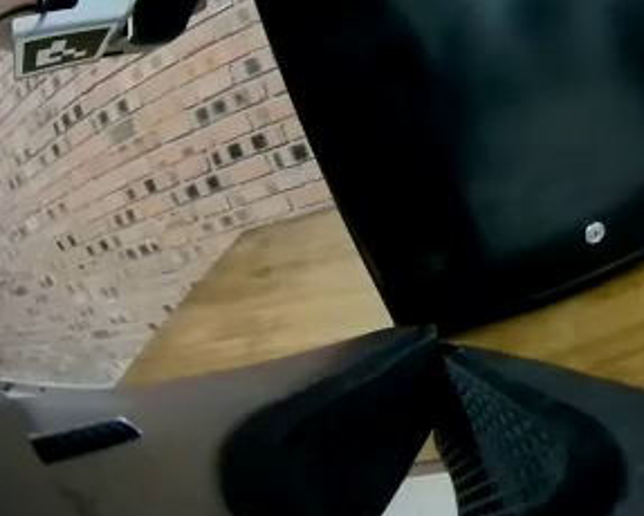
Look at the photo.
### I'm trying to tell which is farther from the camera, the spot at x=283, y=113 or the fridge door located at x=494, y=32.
The spot at x=283, y=113

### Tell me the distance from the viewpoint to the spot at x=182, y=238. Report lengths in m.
About 1.138 metres

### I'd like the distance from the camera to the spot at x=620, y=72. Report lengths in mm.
About 164 millimetres

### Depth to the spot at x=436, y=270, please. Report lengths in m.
About 0.291 metres

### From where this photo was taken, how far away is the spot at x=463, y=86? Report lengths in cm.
About 20.2 centimetres

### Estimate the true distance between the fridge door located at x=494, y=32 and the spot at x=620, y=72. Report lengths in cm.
About 11.5 centimetres

